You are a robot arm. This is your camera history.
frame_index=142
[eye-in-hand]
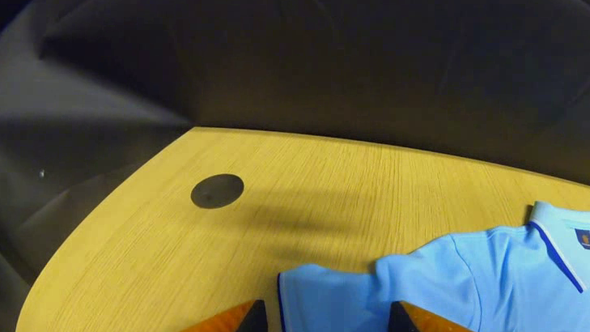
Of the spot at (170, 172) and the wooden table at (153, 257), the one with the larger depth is the spot at (170, 172).
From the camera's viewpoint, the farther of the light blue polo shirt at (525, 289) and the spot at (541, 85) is the spot at (541, 85).
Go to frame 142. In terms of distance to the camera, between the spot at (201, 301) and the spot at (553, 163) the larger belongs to the spot at (553, 163).
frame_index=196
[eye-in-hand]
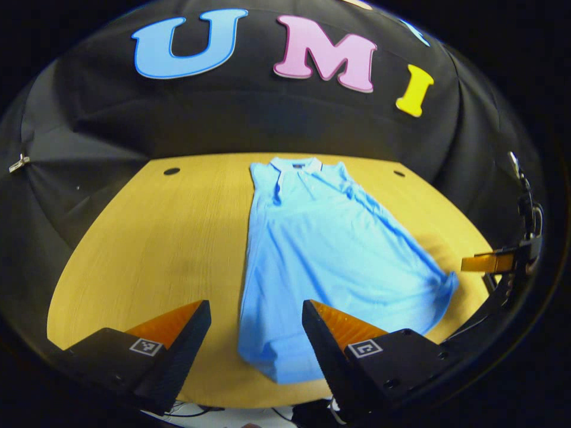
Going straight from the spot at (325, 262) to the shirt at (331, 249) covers 3.2 cm.
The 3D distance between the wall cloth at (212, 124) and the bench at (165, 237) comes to 43.8 cm.
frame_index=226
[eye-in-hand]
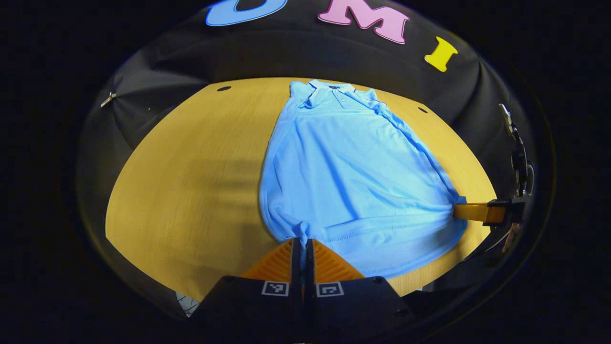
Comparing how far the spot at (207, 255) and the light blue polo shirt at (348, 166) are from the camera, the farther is the light blue polo shirt at (348, 166).
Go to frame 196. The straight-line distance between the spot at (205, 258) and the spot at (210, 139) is 49.0 cm.
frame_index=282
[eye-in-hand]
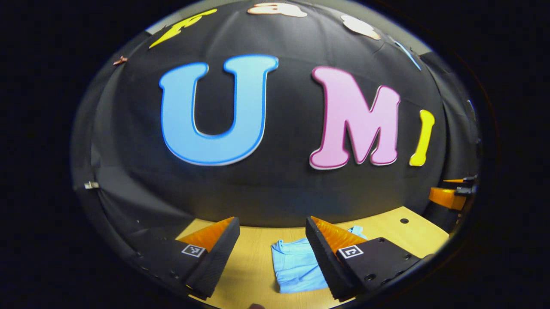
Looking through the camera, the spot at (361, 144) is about 33.1 cm away.
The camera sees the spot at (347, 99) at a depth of 29.9 cm.
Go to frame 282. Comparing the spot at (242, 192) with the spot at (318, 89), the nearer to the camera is the spot at (318, 89).
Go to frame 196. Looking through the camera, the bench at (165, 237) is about 29.0 cm away.
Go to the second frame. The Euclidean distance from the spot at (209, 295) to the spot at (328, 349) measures 19.0 cm.
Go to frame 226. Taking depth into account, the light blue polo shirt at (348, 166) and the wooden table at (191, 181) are 23.1 cm apart.
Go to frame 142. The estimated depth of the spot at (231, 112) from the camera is 31.6 cm.
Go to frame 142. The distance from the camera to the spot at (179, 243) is 18.4 cm.
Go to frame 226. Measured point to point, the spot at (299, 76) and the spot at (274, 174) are 56.2 cm apart.
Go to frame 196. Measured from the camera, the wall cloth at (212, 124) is 51.8 cm away.
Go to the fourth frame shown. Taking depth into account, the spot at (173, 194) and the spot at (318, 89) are 58.2 cm apart.
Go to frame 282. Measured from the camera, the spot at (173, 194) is 37.1 cm away.
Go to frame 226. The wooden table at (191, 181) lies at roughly 17.5 cm from the camera.
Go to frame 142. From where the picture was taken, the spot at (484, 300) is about 11.6 cm away.
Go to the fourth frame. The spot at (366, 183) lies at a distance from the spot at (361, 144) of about 15.9 cm.
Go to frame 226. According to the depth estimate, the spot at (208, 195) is 16.7 cm from the camera.
